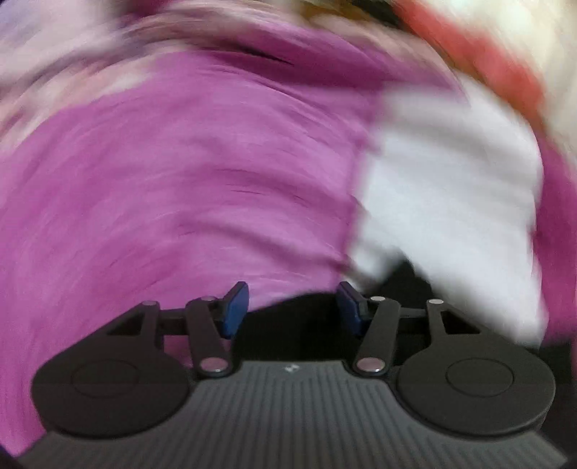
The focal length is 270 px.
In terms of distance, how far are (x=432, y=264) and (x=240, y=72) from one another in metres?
0.46

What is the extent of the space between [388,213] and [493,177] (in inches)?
9.65

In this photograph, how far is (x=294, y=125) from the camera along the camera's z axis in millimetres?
355

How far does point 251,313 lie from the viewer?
0.526ft

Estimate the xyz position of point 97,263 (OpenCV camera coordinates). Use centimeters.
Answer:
(-13.6, 2.8, 14.9)

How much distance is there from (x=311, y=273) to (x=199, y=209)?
4.13 inches

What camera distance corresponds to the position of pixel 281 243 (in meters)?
0.21

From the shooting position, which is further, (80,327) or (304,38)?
(304,38)

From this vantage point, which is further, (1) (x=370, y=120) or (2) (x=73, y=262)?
(1) (x=370, y=120)

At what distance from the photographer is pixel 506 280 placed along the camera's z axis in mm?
247

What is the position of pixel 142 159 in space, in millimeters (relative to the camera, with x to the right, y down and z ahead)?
(-153, -64, 236)

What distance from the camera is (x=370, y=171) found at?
0.32 metres

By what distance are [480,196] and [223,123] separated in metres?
0.38

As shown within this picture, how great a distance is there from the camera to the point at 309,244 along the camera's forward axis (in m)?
0.21

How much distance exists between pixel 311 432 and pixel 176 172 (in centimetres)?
24.8

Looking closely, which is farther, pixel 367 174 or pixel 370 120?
pixel 370 120

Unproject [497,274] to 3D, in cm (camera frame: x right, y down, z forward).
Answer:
(24.5, 6.1, 24.9)

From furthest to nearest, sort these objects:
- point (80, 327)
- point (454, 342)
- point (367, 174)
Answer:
point (367, 174) → point (80, 327) → point (454, 342)

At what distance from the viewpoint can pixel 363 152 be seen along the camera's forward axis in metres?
0.35

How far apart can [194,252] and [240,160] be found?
0.12 m

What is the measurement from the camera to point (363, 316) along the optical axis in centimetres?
9.6

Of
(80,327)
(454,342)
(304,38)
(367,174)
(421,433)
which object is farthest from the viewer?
(304,38)

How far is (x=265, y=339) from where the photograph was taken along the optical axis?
0.15 meters
